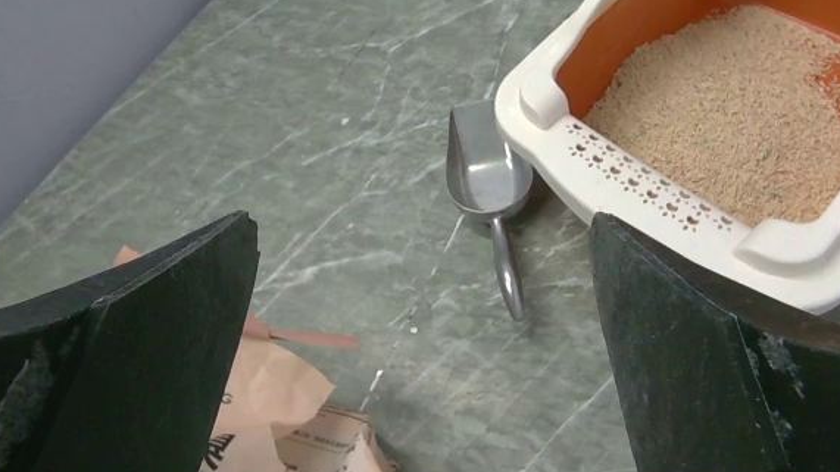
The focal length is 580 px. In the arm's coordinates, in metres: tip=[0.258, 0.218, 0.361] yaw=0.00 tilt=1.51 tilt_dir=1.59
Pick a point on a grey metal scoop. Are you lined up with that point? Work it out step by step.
Grey metal scoop: pixel (487, 178)
Going straight down, the gripper lands at: (542, 455)
Gap right in the picture ≈ -0.032 m
Gap up in the picture ≈ 0.247 m
Picture right, in the arm's axes = (cos(yaw), sin(yaw)) = (cos(0.00), sin(0.00)) = (1.000, 0.000)
Picture up, in the arm's axes = (-sin(yaw), cos(yaw)) = (0.000, 1.000)
Move = gap right × picture right + gap up × picture up = -0.032 × (1.000, 0.000) + 0.247 × (0.000, 1.000) = (-0.032, 0.247) m
Target = tip + move = (0.258, 0.218) + (-0.032, 0.247) = (0.226, 0.465) m
Distance to move = √((-0.032)² + 0.247²) = 0.249 m
Lined up (within 0.02 m)? 0.249 ≥ 0.02, so no
